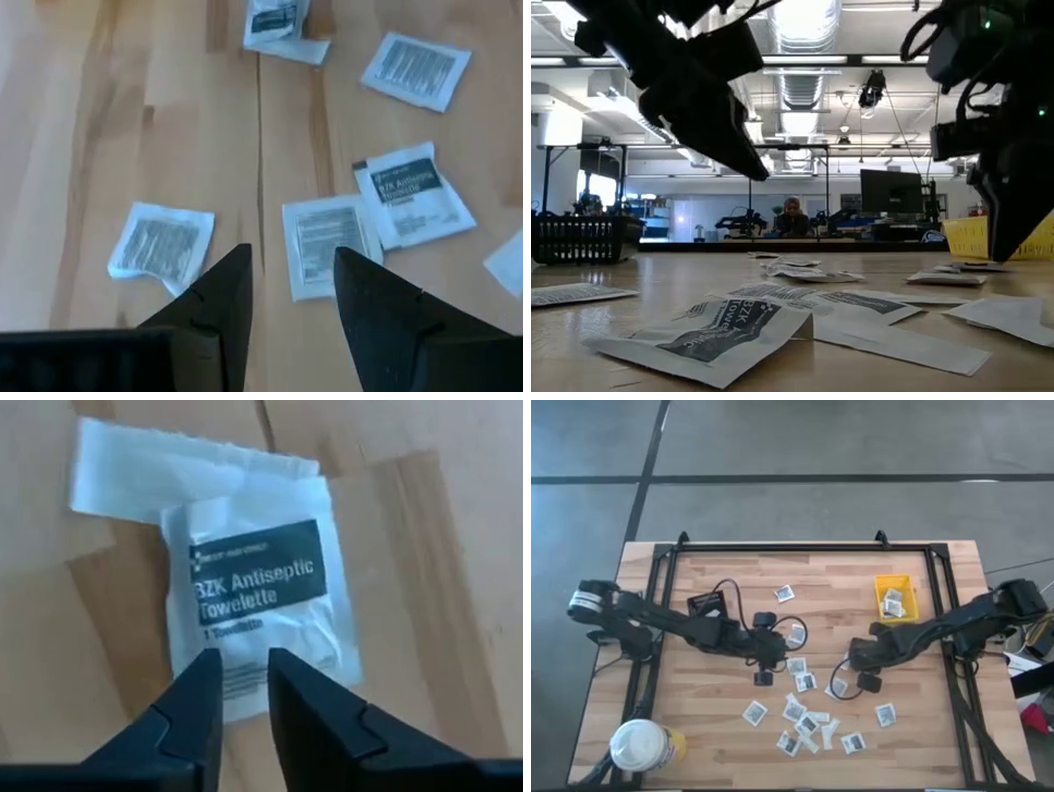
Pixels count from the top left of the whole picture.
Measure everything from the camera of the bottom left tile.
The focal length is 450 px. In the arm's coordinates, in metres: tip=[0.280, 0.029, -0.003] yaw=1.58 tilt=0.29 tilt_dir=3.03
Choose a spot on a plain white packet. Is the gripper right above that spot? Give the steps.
Plain white packet: at (174, 464)
Where the gripper would land: (252, 666)
Gap right in the image ≈ -0.020 m
Gap up in the image ≈ 0.051 m
Image right, in the arm's axes = (cos(yaw), sin(yaw)) = (cos(1.58), sin(1.58)) = (-0.009, 1.000)
Image up, in the arm's axes = (-sin(yaw), cos(yaw)) = (-1.000, -0.009)
Move = gap right × image right + gap up × image up = -0.020 × (-0.009, 1.000) + 0.051 × (-1.000, -0.009) = (-0.051, -0.020) m
Target = tip + move = (0.280, 0.029) + (-0.051, -0.020) = (0.229, 0.009) m
Length of the move = √((-0.051)² + (-0.020)²) = 0.055 m
Lined up (within 0.02 m)? 0.055 ≥ 0.02, so no
